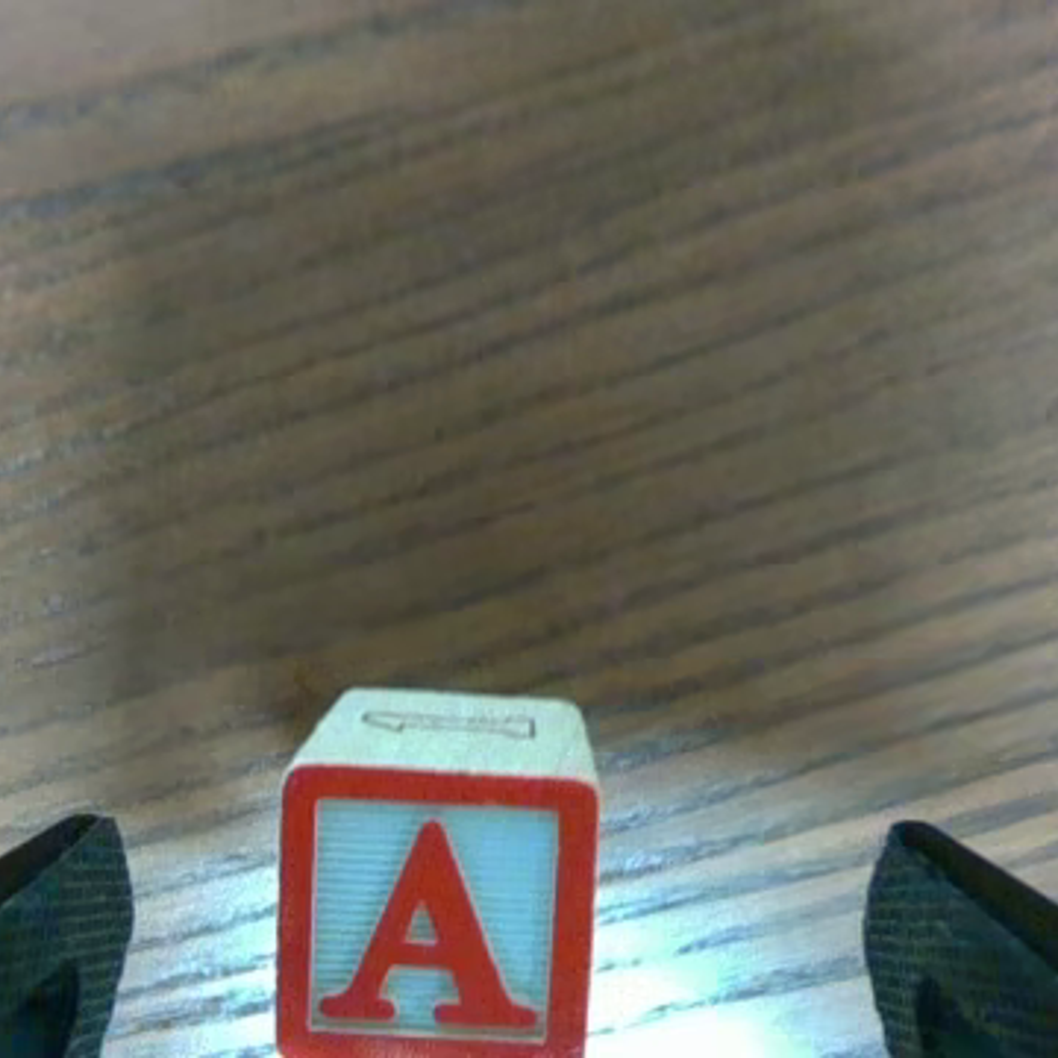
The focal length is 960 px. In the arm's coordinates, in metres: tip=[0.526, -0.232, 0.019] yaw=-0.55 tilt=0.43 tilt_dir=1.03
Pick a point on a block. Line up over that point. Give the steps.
Block: pixel (439, 797)
Going straight down, the gripper lands at: (480, 866)
Offset right in the image ≈ -0.005 m
Offset up in the image ≈ 0.008 m
Image right, in the arm's axes = (cos(yaw), sin(yaw)) = (cos(-0.55), sin(-0.55)) = (0.853, -0.523)
Image up, in the arm's axes = (-sin(yaw), cos(yaw)) = (0.523, 0.853)
Move = offset right * image right + offset up * image up = -0.005 * (0.853, -0.523) + 0.008 * (0.523, 0.853) = (0.000, 0.009) m
New position = tip + move = (0.526, -0.232) + (0.000, 0.009) = (0.526, -0.223) m
Length of the move = sqrt(0.000^2 + 0.009^2) = 0.009 m
Lined up already (within 0.02 m)? 0.009 < 0.02, so yes
